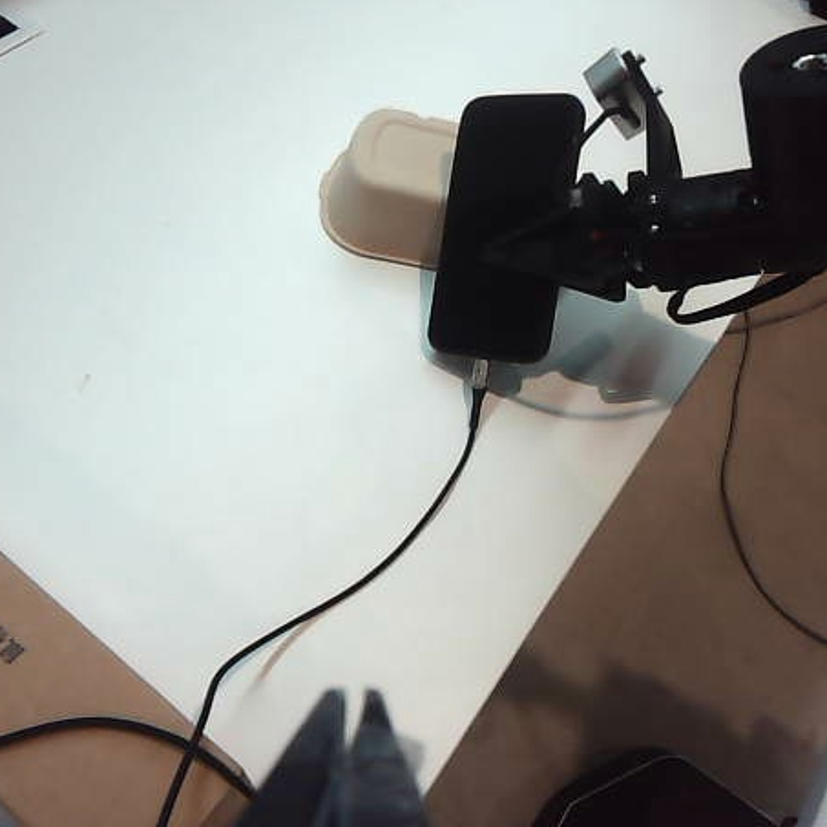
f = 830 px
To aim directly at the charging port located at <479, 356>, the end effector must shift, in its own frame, down.
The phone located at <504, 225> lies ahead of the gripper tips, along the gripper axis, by 43.9 cm.
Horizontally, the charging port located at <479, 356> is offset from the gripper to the right.
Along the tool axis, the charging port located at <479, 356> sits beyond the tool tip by 40.2 cm.
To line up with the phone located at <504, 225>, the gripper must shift right.
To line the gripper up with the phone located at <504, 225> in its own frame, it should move 4.9 cm to the right and 8.1 cm down.
